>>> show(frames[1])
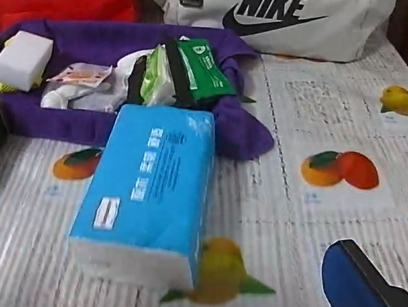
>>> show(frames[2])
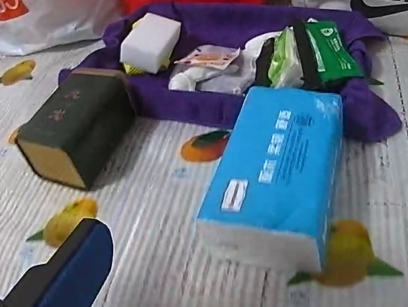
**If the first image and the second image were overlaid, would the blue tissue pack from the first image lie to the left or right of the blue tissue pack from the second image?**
left

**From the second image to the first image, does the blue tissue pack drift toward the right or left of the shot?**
left

